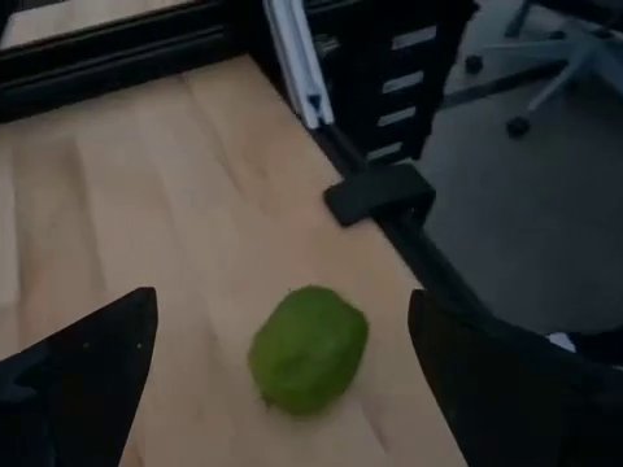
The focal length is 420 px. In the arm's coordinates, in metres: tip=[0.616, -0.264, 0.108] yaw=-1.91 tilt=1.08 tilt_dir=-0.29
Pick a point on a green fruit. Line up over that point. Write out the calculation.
Green fruit: pixel (308, 349)
Where the gripper would land: (294, 402)
Gap right in the picture ≈ 0.006 m
Gap up in the picture ≈ 0.014 m
Picture right, in the arm's axes = (cos(yaw), sin(yaw)) = (cos(-1.91), sin(-1.91)) = (-0.333, -0.943)
Picture up, in the arm's axes = (-sin(yaw), cos(yaw)) = (0.943, -0.333)
Move = gap right × picture right + gap up × picture up = 0.006 × (-0.333, -0.943) + 0.014 × (0.943, -0.333) = (0.011, -0.010) m
New position = tip + move = (0.616, -0.264) + (0.011, -0.010) = (0.627, -0.274) m
Length of the move = √(0.011² + (-0.010)²) = 0.015 m
Lined up already (within 0.02 m)? 0.015 < 0.02, so yes
